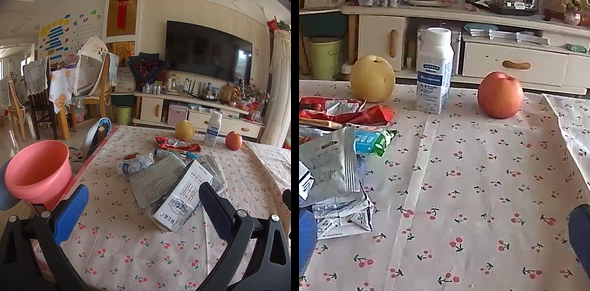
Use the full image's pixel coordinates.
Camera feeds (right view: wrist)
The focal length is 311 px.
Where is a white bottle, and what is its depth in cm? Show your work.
Pixel: (435, 77)
Edge pixels: (432, 113), (436, 27)
Apparent size = sqrt((436 - 432)^2 + (113 - 27)^2) = 86 px
Physical size ≈ 14.0 cm
Distance from the camera = focal length * physical size / apparent size = 311 * 14.0 / 86 = 50.6 cm
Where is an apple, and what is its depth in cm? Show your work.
Pixel: (499, 95)
Edge pixels: (477, 88), (522, 103)
Apparent size = sqrt((522 - 477)^2 + (103 - 88)^2) = 47 px
Physical size ≈ 7.8 cm
Distance from the camera = focal length * physical size / apparent size = 311 * 7.8 / 47 = 51.6 cm
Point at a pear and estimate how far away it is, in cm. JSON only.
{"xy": [372, 78], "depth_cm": 50.2}
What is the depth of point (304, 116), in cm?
43.6
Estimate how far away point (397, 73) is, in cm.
160.8
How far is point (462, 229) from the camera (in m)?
0.30
